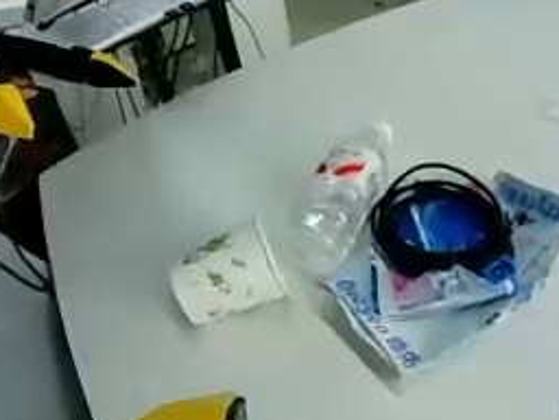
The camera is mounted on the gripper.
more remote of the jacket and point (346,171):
jacket not found
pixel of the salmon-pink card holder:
not visible
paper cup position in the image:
(226,270)
